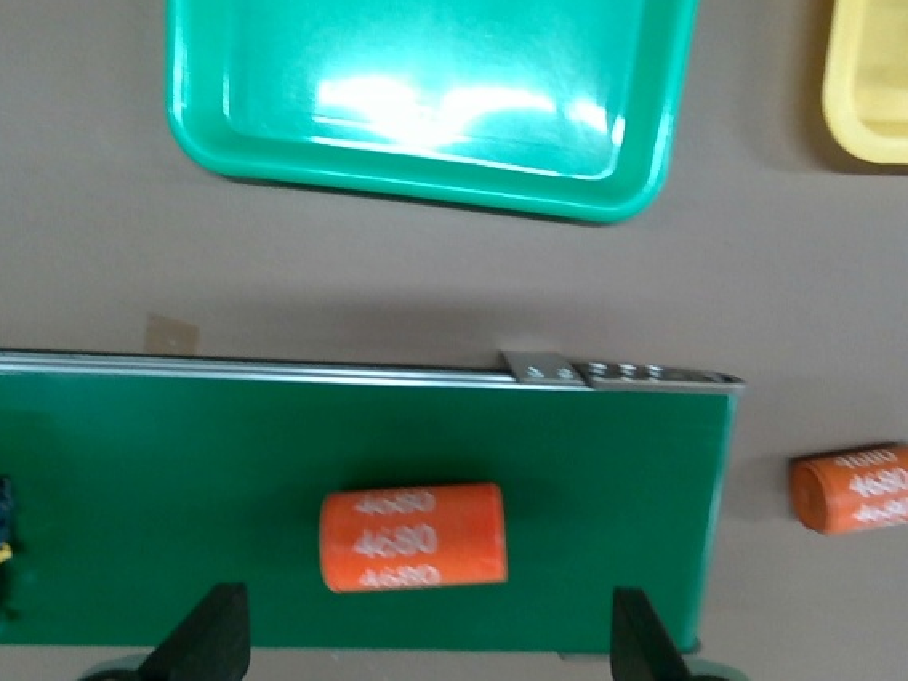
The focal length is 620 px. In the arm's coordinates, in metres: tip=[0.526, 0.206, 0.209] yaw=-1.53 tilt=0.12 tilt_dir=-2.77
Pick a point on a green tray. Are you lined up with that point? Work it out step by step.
Green tray: at (530, 101)
Where the gripper would land: (439, 436)
Offset right in the image ≈ 0.053 m
Offset up in the image ≈ 0.164 m
Image right, in the arm's axes = (cos(yaw), sin(yaw)) = (cos(-1.53), sin(-1.53)) = (0.041, -0.999)
Image up, in the arm's axes = (-sin(yaw), cos(yaw)) = (0.999, 0.041)
Move = offset right * image right + offset up * image up = 0.053 * (0.041, -0.999) + 0.164 * (0.999, 0.041) = (0.166, -0.046) m
Goal = tip + move = (0.526, 0.206) + (0.166, -0.046) = (0.692, 0.160) m
Distance to move = sqrt(0.166^2 + (-0.046)^2) = 0.172 m
Lined up (within 0.02 m)? 0.172 >= 0.02, so no
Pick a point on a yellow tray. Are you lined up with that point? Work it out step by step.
Yellow tray: at (894, 111)
Where the gripper would land: (439, 436)
Offset right in the image ≈ 0.254 m
Offset up in the image ≈ 0.158 m
Image right, in the arm's axes = (cos(yaw), sin(yaw)) = (cos(-1.53), sin(-1.53)) = (0.041, -0.999)
Image up, in the arm's axes = (-sin(yaw), cos(yaw)) = (0.999, 0.041)
Move = offset right * image right + offset up * image up = 0.254 * (0.041, -0.999) + 0.158 * (0.999, 0.041) = (0.168, -0.247) m
Goal = tip + move = (0.526, 0.206) + (0.168, -0.247) = (0.694, -0.041) m
Distance to move = sqrt(0.168^2 + (-0.247)^2) = 0.299 m
Lined up (within 0.02 m)? 0.299 >= 0.02, so no
